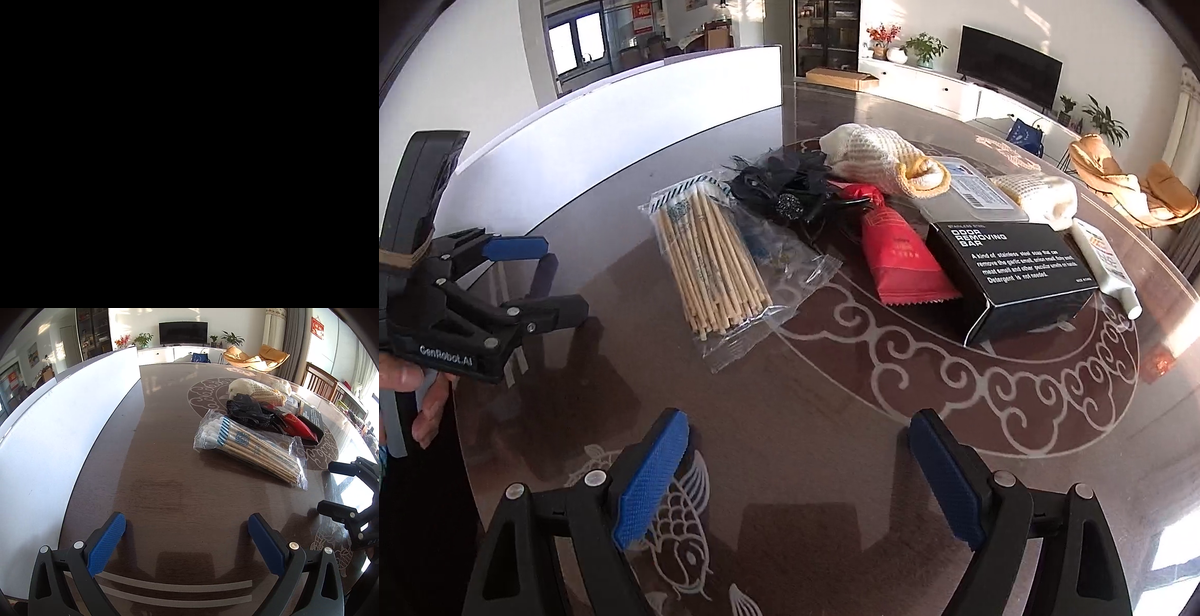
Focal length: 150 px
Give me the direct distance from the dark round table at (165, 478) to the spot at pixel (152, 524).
About 1.8 inches
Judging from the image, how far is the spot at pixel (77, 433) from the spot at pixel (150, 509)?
About 4.8 inches
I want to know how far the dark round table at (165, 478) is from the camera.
About 5.3 inches
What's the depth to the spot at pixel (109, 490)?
About 5.0 inches
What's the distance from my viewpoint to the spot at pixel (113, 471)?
About 5.5 inches
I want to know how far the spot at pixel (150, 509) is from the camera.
About 4.6 inches
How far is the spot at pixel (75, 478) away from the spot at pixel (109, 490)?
About 2.0 inches
